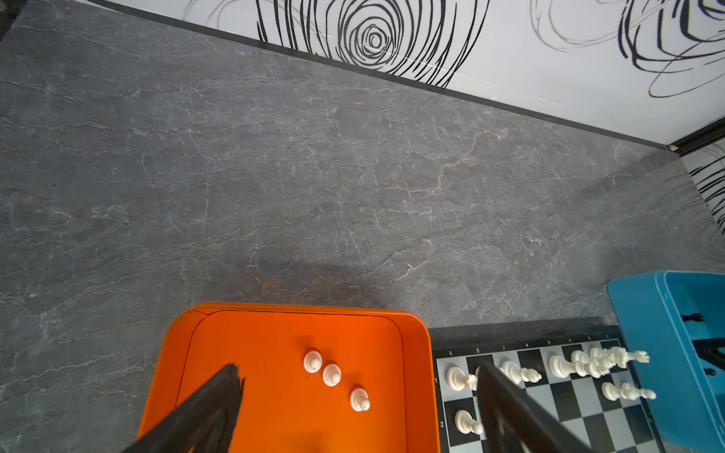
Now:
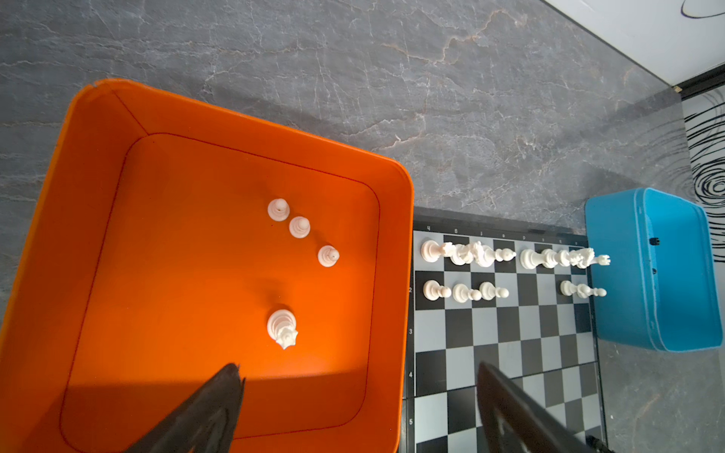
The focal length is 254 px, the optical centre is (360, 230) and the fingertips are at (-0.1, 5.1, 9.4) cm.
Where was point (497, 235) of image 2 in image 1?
[520, 346]
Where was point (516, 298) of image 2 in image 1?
[555, 413]
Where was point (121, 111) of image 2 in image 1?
[194, 315]
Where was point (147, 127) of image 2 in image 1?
[208, 312]
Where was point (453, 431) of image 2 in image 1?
out of view
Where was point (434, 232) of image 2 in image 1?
[456, 356]
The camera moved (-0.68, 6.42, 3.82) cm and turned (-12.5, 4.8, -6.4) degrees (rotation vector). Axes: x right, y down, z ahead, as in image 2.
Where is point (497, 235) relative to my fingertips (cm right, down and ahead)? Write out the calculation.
Match in image 1: (520, 346)
Lens distortion: small, but non-square pixels can throw off triangulation
Estimated depth: about 26.1 cm
Right of the camera = (x - centre x) * depth / focal length = (497 - 360) * 26.1 / 254 = 14.1 cm
Down from the camera = (y - centre y) * depth / focal length = (235 - 230) * 26.1 / 254 = 0.5 cm
From the fingertips = (right, down, depth) - fingertips = (14.1, 0.5, 26.1) - (-0.1, 5.1, 9.4) = (14.2, -4.6, 16.7) cm
Is that point where the fingertips would close? no
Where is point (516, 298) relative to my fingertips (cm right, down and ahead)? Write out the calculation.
Match in image 1: (555, 413)
Lens distortion: small, but non-square pixels can throw off triangulation
Estimated depth: about 26.1 cm
Right of the camera: about 16.1 cm
Down from the camera: about 6.5 cm
From the fingertips = (right, down, depth) - fingertips = (16.1, 6.5, 26.1) - (-0.1, 5.1, 9.4) = (16.2, 1.4, 16.7) cm
Is that point where the fingertips would close? no
